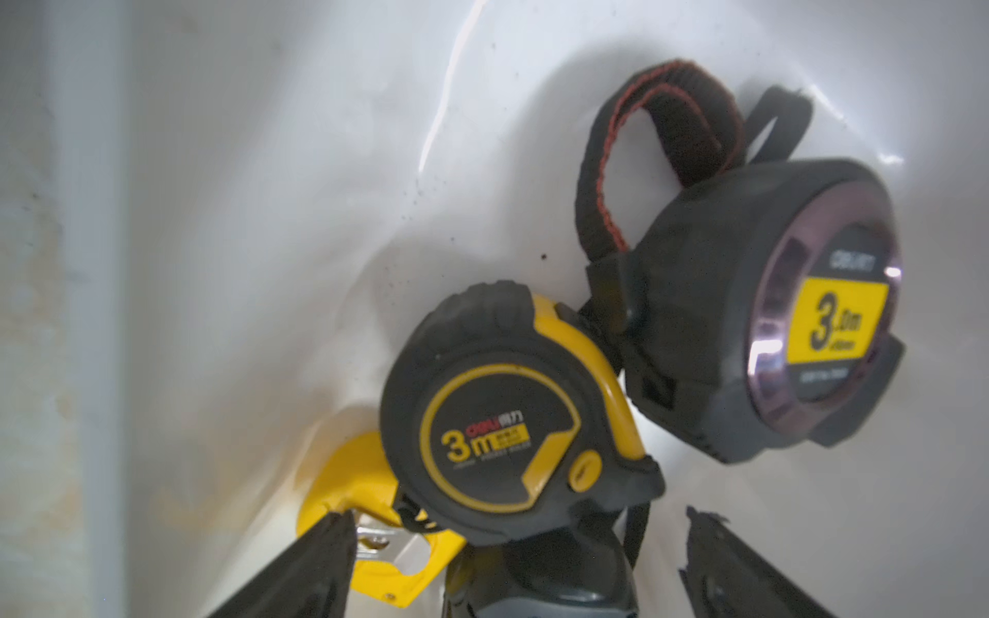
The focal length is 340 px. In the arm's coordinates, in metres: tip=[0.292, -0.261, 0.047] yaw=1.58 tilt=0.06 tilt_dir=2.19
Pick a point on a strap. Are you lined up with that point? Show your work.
Strap: pixel (688, 104)
Going straight down, the gripper lands at: (507, 523)
Gap right in the image ≈ 0.042 m
Gap up in the image ≈ 0.096 m
Image right, in the arm's axes = (cos(yaw), sin(yaw)) = (cos(1.58), sin(1.58)) = (-0.009, 1.000)
Image up, in the arm's axes = (-sin(yaw), cos(yaw)) = (-1.000, -0.009)
Move = gap right × image right + gap up × image up = 0.042 × (-0.009, 1.000) + 0.096 × (-1.000, -0.009) = (-0.096, 0.041) m
Goal = tip + move = (0.292, -0.261) + (-0.096, 0.041) = (0.196, -0.220) m
Length of the move = √((-0.096)² + 0.041²) = 0.104 m
Lined up (within 0.02 m)? 0.104 ≥ 0.02, so no
